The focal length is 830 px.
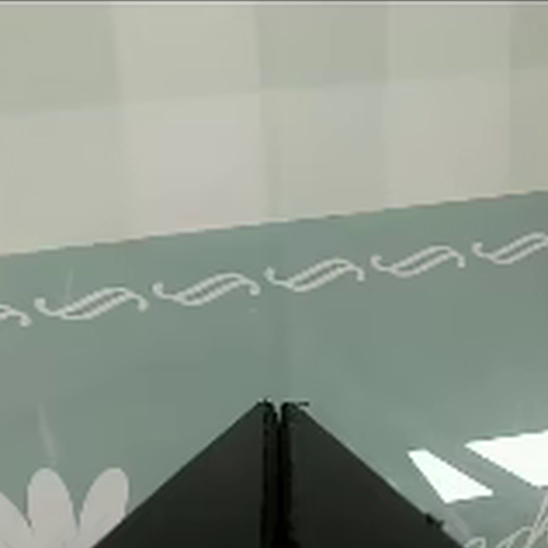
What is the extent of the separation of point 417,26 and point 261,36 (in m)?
0.047

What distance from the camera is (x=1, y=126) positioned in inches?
9.10

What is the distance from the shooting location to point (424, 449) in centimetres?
29.2

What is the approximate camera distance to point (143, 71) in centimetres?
23.5

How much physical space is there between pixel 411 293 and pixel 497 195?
42mm

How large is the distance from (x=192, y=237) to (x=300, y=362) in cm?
5.5

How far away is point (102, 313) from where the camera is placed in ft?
0.829

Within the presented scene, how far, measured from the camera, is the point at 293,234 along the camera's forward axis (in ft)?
0.848

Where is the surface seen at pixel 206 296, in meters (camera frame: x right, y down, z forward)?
(-0.021, 0.007, 0.258)

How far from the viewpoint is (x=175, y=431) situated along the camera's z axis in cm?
26.9

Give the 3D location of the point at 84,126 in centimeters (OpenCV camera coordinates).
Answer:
(-5.3, -4.1, 23.6)

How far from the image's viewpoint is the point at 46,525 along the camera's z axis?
0.269 meters

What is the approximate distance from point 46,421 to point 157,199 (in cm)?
7.8

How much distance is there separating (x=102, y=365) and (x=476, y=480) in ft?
0.468

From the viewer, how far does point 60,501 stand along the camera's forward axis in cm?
26.7

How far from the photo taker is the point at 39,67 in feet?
0.751

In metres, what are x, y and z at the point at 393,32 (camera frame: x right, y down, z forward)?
(0.035, -0.071, 0.247)

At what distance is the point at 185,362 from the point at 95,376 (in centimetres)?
2.8
